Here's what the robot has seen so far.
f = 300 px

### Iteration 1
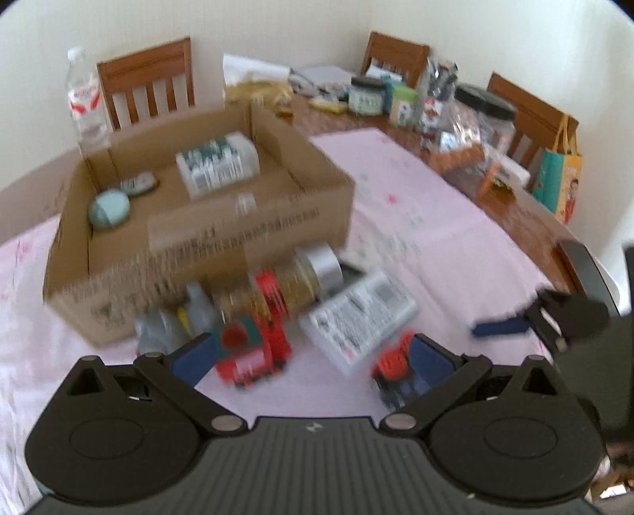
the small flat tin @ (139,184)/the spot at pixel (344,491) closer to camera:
the spot at pixel (344,491)
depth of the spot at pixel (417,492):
0.04 metres
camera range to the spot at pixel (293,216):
0.21 metres
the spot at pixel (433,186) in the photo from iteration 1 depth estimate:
0.37 metres
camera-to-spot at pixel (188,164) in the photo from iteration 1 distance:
0.28 metres

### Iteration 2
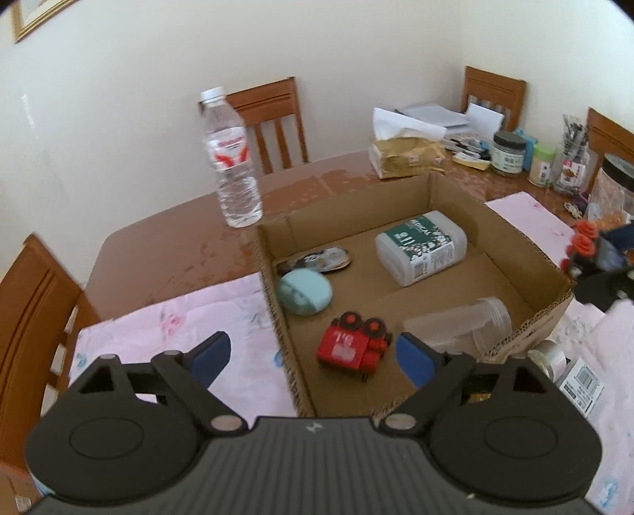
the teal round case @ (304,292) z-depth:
0.29 metres
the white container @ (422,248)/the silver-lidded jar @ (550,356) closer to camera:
the silver-lidded jar
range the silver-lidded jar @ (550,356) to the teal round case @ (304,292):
0.24 metres

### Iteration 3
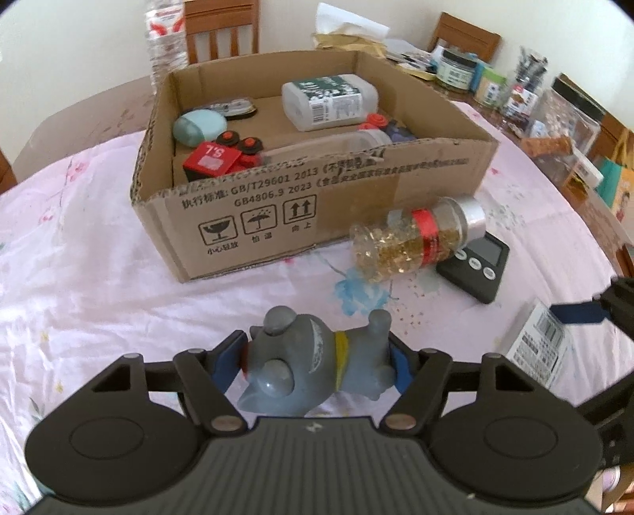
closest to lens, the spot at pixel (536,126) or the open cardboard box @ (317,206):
the open cardboard box @ (317,206)
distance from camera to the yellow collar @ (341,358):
0.12 metres
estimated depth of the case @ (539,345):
0.16 metres
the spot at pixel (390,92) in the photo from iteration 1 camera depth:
0.50 metres
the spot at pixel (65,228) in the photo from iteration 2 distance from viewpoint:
1.03 metres
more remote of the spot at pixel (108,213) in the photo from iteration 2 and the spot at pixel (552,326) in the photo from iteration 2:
the spot at pixel (108,213) in the photo from iteration 2
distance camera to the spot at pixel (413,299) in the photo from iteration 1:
0.23 metres
